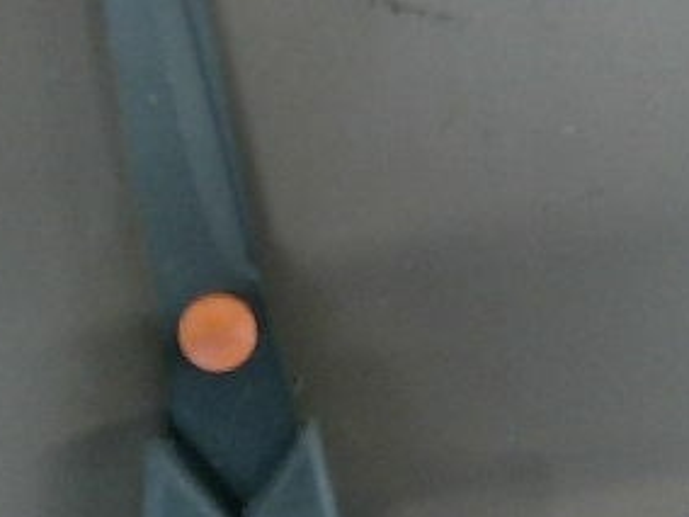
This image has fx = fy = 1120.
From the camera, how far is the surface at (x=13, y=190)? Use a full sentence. The camera's distance to the surface at (x=13, y=190) comes out to 145mm.
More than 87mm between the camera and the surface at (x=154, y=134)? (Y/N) Y
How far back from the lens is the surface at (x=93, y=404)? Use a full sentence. The range from the camera to the surface at (x=93, y=404) is 153mm.
